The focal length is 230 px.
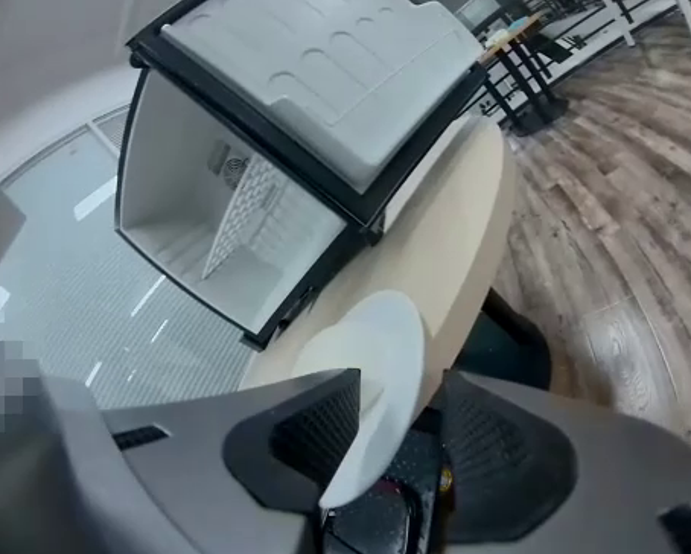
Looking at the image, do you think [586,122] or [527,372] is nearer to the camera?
[527,372]

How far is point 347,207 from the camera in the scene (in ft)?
0.923

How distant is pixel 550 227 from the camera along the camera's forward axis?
79.8 centimetres

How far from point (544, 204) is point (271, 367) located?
1.378m

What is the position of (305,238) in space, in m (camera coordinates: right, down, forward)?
(-0.109, -0.102, 0.619)

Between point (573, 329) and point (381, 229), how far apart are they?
0.785 metres

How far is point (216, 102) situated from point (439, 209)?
0.292m

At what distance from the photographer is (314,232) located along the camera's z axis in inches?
23.64

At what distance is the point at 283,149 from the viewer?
0.254 meters

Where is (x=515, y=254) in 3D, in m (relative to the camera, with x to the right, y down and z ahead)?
(0.824, -0.101, 0.926)

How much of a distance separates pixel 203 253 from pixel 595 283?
124.2 centimetres

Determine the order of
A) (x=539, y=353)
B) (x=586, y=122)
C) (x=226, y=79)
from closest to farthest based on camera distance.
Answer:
(x=226, y=79)
(x=539, y=353)
(x=586, y=122)

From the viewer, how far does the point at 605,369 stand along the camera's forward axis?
38.5 cm

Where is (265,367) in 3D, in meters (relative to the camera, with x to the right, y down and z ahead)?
(-0.197, 0.216, 0.549)

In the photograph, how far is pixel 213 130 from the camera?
48.6 centimetres

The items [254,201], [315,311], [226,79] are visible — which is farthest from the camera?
[254,201]

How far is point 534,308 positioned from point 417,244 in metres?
0.846

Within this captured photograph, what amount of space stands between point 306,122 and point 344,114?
4.2cm

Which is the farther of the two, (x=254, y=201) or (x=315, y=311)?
(x=254, y=201)

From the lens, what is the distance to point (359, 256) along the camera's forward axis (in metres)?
0.367

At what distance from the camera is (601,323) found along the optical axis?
0.448m

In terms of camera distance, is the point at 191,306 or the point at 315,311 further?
the point at 191,306

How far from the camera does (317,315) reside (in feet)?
1.284
